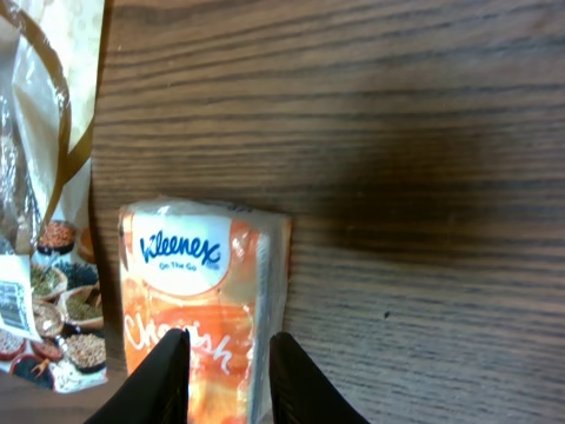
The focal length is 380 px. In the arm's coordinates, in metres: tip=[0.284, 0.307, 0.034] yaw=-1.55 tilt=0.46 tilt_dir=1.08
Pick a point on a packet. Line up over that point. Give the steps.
Packet: pixel (204, 251)
Going straight down, the gripper lands at: (257, 318)
Error right in the picture: about -0.017 m
Error up in the picture: about 0.018 m
Picture right, in the arm's axes = (cos(yaw), sin(yaw)) = (cos(-1.55), sin(-1.55)) = (0.021, -1.000)
Picture up, in the arm's axes = (-sin(yaw), cos(yaw)) = (1.000, 0.021)
Move = error right * picture right + error up * picture up = -0.017 * (0.021, -1.000) + 0.018 * (1.000, 0.021) = (0.018, 0.017) m
New position = tip + move = (0.284, 0.307) + (0.018, 0.017) = (0.302, 0.324) m
Length of the move = sqrt(0.018^2 + 0.017^2) = 0.025 m
Lined up to begin with (within 0.02 m)? 0.025 >= 0.02, so no
